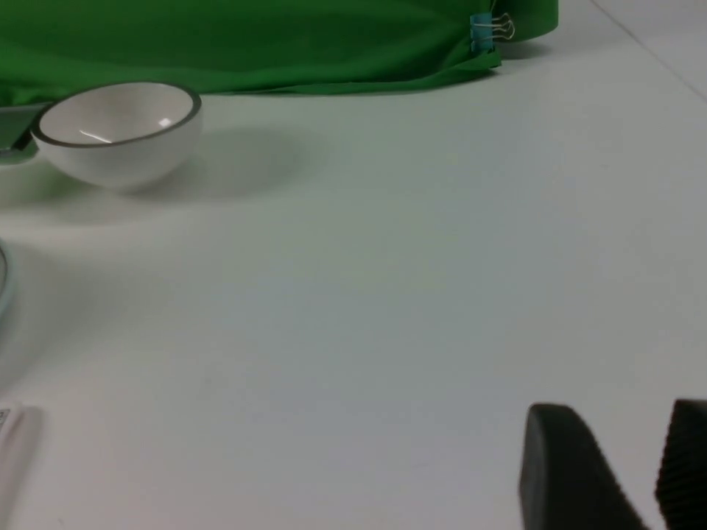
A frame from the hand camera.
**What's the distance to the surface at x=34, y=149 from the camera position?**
55.3 centimeters.

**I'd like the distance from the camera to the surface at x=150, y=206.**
47.1 centimeters.

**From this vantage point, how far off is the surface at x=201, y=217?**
45.6 centimeters.

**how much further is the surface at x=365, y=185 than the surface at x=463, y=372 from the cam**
15.8 centimeters.

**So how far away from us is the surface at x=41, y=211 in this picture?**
47.4 centimeters.

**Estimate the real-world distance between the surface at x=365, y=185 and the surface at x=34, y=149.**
27.8 centimeters.

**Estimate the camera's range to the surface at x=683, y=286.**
36.6 centimeters.

